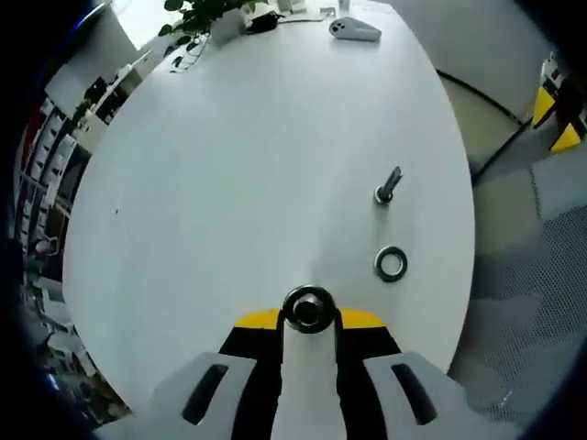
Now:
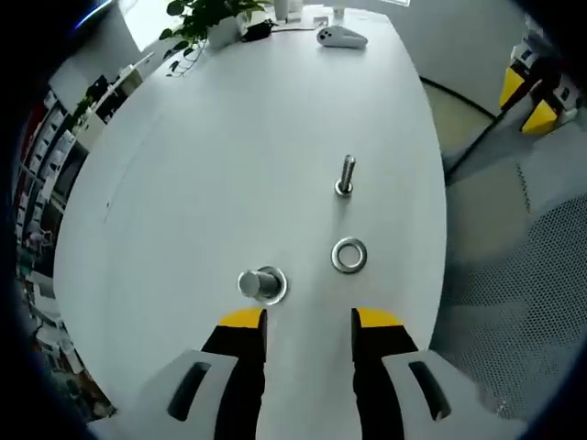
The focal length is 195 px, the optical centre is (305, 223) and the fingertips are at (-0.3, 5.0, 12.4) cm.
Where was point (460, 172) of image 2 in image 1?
[487, 176]
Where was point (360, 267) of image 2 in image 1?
[401, 274]
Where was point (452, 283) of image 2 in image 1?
[478, 285]
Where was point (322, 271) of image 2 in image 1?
[363, 277]
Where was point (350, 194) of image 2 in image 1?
[389, 203]
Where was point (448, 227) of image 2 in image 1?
[475, 230]
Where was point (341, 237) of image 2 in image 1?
[382, 245]
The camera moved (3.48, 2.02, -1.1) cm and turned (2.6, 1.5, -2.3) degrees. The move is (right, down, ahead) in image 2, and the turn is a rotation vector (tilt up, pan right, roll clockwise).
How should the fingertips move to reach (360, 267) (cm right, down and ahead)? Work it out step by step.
In image 1: (401, 274)
Lens distortion: too large to triangulate
Estimated depth: about 18.6 cm
Right of the camera: about 5.6 cm
Down from the camera: about 4.4 cm
Offset = (right, down, depth) - fingertips = (5.6, 4.4, 18.6) - (-0.3, 5.0, 12.4) = (5.9, -0.6, 6.2) cm
Between the fingers? no
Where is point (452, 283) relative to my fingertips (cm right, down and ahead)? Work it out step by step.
In image 1: (478, 285)
Lens distortion: too large to triangulate
Estimated depth: about 17.6 cm
Right of the camera: about 17.7 cm
Down from the camera: about 7.2 cm
Offset = (right, down, depth) - fingertips = (17.7, 7.2, 17.6) - (-0.3, 5.0, 12.4) = (18.0, 2.2, 5.2) cm
Between the fingers? no
